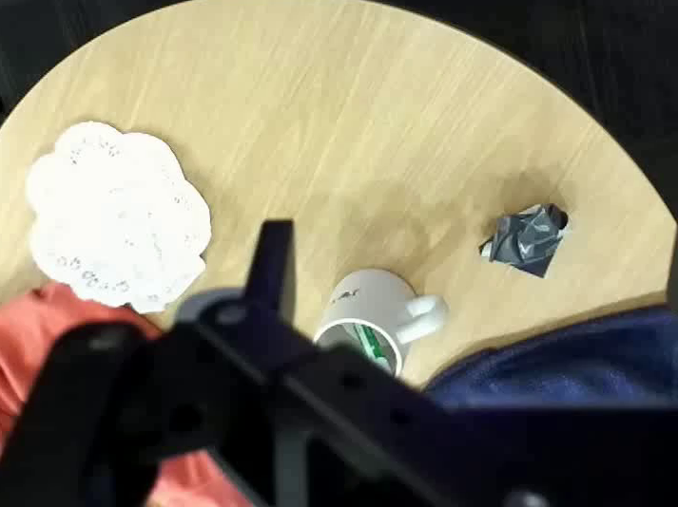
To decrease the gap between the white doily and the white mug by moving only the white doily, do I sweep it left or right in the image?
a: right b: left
a: right
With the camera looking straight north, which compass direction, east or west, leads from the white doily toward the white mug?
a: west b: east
b: east
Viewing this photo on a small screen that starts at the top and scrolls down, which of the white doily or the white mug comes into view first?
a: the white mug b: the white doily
b: the white doily
